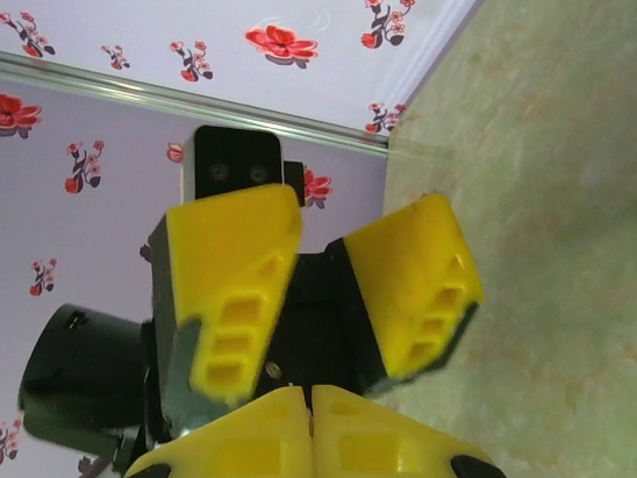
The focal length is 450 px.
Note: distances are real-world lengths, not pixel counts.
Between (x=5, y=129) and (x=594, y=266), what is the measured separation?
948mm

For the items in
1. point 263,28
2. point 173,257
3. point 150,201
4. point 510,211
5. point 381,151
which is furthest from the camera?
point 381,151

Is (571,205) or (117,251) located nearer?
(571,205)

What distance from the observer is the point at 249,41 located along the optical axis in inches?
28.84

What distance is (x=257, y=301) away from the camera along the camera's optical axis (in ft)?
0.388

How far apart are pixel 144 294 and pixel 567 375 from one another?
676 mm

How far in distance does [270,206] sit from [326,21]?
2.113 feet

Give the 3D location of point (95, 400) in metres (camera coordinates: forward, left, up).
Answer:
(0.216, 0.108, -0.079)

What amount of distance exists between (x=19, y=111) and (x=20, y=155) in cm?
9.2

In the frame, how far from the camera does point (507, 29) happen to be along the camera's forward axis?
49.2 centimetres

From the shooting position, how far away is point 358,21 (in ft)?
2.178

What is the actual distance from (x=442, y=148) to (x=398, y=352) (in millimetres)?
500

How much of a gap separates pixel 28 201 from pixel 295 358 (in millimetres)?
817

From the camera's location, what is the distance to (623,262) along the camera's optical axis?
0.290 meters

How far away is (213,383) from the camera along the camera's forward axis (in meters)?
0.130

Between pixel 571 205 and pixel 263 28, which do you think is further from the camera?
pixel 263 28

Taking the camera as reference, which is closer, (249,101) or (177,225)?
(177,225)

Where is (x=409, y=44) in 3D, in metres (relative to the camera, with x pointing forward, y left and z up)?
(0.692, -0.140, 0.298)

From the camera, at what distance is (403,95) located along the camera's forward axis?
813 mm

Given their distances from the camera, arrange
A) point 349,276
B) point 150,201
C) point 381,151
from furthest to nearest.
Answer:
point 381,151 > point 150,201 > point 349,276

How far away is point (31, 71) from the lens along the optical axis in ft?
2.732

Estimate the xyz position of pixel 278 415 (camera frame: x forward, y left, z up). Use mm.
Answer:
(79, 7, -31)

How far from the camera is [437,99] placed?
65.5 centimetres
